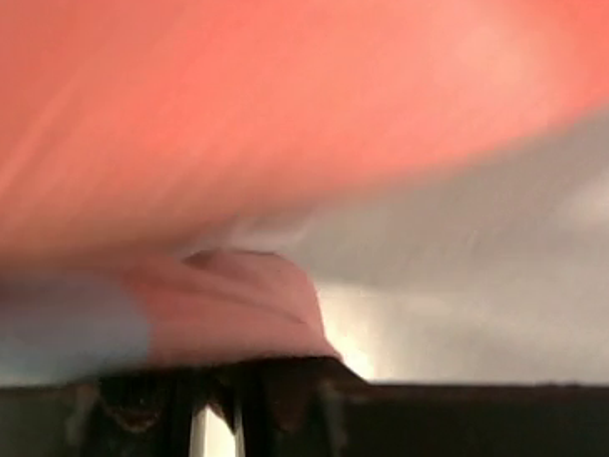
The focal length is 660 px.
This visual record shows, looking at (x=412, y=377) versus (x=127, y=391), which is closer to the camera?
(x=127, y=391)

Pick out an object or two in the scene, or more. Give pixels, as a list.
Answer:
- pillowcase (227, 291)

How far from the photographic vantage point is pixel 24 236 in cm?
13.7

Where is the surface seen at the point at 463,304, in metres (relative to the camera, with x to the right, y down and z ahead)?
(0.045, 0.021, 0.196)

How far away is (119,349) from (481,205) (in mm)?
127

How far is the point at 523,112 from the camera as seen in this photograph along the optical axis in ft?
0.581

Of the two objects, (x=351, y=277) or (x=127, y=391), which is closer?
(x=127, y=391)

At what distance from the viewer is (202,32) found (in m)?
0.150

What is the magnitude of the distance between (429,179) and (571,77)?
0.044 m

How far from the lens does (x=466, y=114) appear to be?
17.4 centimetres

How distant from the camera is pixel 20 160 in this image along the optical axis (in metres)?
0.139

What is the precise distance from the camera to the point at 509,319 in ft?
0.632

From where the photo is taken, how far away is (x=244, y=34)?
0.152 metres

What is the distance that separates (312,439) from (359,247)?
157mm

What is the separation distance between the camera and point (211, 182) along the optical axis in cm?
15.3

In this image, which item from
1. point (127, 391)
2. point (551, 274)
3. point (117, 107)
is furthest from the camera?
point (551, 274)

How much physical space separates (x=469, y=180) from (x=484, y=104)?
24mm

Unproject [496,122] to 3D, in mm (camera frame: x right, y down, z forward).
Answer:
(50, -28, 178)
